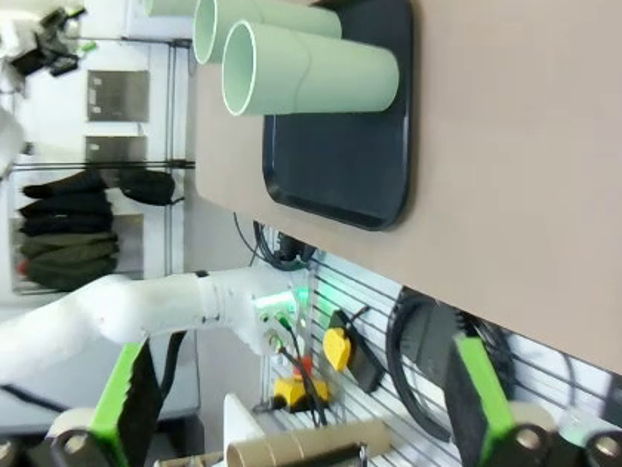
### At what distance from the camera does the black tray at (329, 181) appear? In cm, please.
About 64.8 cm.

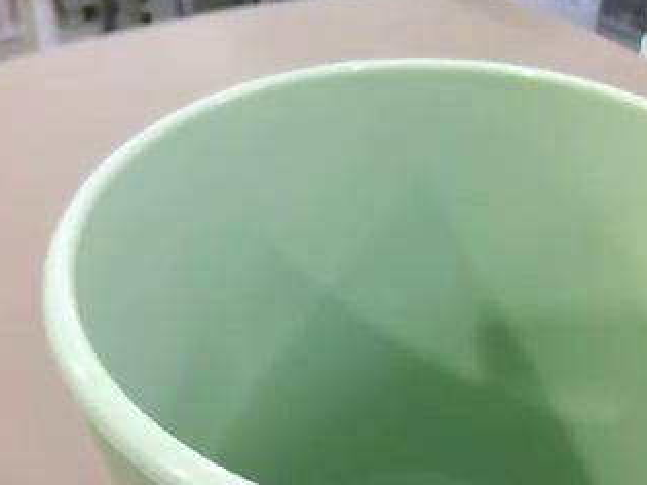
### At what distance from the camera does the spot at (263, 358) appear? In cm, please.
About 12.0 cm.

